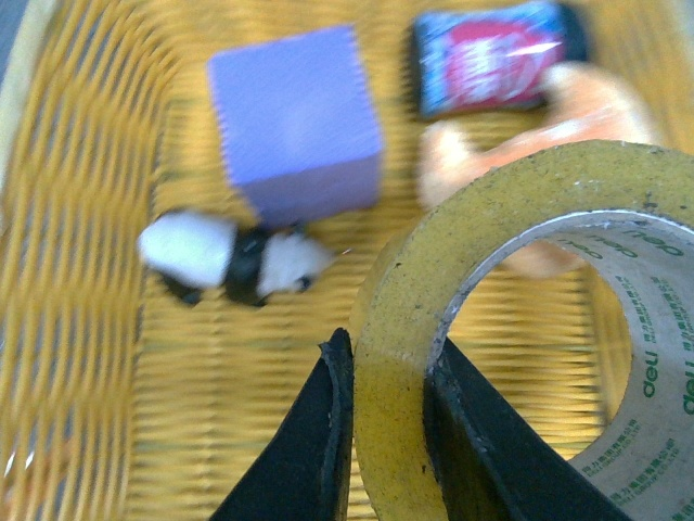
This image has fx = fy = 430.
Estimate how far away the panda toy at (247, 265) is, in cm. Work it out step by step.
Physical size ≈ 7.3 cm
Edge pixels: (138, 250), (318, 276)
Apparent size = sqrt((318 - 138)^2 + (276 - 250)^2) = 182 px
Distance = focal length * physical size / apparent size = 430 * 7.3 / 182 = 17.2 cm
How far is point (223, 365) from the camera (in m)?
0.196
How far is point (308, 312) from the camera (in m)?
0.203
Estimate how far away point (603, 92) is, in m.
0.172
